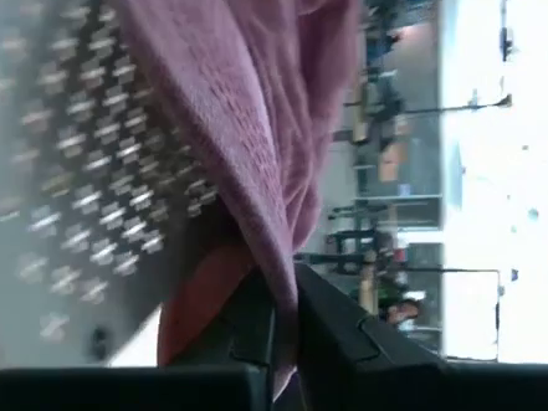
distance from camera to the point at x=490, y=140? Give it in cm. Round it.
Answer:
354 cm, roughly.
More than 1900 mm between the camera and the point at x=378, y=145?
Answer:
yes
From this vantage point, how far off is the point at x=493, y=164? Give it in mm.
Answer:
Approximately 3571 mm.
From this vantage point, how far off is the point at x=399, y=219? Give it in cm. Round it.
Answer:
Roughly 371 cm.
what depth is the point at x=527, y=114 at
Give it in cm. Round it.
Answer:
The camera is 347 cm from the point at x=527, y=114.
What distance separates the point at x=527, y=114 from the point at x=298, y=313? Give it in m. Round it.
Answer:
roughly 4.05 m
